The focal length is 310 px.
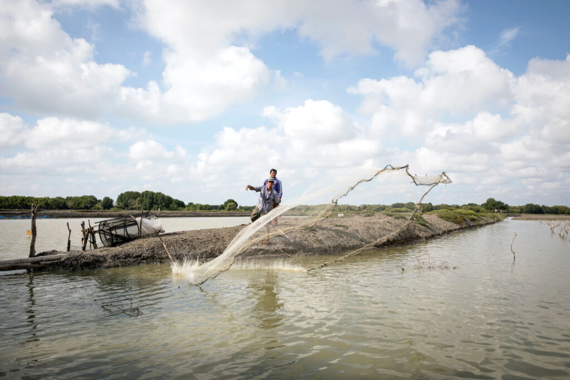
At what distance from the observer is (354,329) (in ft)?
17.9

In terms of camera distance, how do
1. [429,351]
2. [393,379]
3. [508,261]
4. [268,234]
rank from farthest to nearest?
[508,261] → [268,234] → [429,351] → [393,379]

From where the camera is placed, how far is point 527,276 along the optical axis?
9.55 metres

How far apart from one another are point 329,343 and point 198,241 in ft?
32.0

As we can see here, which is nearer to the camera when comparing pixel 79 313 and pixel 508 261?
pixel 79 313

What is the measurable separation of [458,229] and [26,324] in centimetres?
3484

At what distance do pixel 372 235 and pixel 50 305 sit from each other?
1406cm

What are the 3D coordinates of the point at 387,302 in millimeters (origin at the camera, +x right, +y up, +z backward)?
(2264, -2491, -6871)

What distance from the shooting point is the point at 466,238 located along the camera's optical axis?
22.8 m

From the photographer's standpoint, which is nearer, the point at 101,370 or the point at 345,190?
the point at 101,370

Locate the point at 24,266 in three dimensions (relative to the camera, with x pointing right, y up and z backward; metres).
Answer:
(-8.76, -2.59, -10.49)

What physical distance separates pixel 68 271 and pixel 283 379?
33.0ft

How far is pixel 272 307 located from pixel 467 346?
3.63 meters

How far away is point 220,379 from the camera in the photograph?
3992mm

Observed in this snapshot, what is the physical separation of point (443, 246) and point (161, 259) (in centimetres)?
1469

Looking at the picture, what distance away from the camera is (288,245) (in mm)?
13922

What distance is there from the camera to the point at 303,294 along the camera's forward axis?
7.70 meters

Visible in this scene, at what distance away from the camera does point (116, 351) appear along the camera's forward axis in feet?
15.5

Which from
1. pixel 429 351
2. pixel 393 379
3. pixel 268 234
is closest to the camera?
pixel 393 379

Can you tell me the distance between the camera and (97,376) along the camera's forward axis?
13.3ft

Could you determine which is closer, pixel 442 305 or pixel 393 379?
pixel 393 379

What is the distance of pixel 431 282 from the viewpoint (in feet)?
28.7

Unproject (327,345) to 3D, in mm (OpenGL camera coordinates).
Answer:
(659, -2444, -4887)
